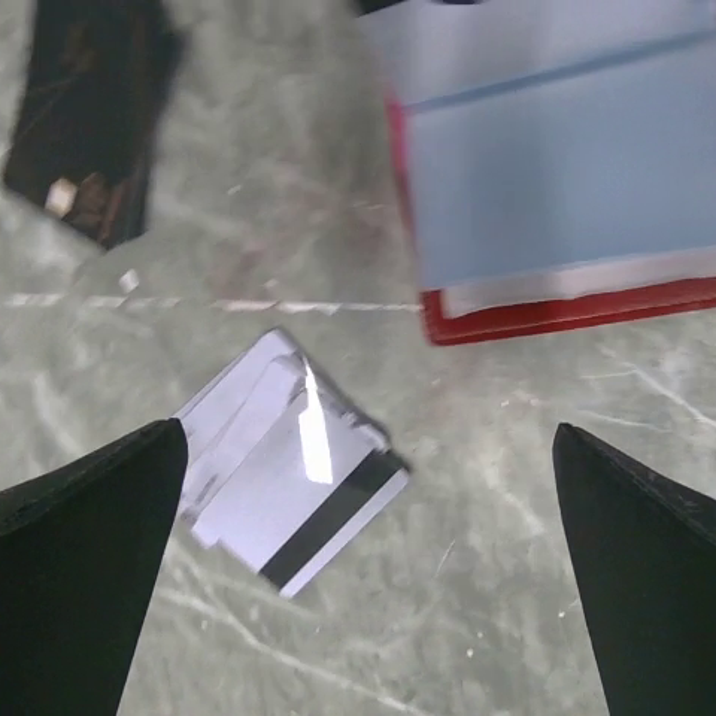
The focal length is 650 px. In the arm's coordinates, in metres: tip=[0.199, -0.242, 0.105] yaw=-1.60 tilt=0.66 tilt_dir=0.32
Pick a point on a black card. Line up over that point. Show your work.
Black card: at (108, 41)
Spot straight below the gripper: (441, 345)
Gap right in the image ≈ -0.121 m
Gap up in the image ≈ 0.105 m
Image right, in the arm's axes = (cos(yaw), sin(yaw)) = (cos(-1.60), sin(-1.60)) = (-0.029, -1.000)
Image up, in the arm's axes = (-sin(yaw), cos(yaw)) = (1.000, -0.029)
Move = gap right · image right + gap up · image up = -0.121 · (-0.029, -1.000) + 0.105 · (1.000, -0.029) = (0.109, 0.118) m
Target = tip + move = (0.199, -0.242) + (0.109, 0.118) = (0.308, -0.124) m
Length of the move = √(0.109² + 0.118²) = 0.161 m
Lined up to begin with (within 0.02 m)? 0.161 ≥ 0.02, so no
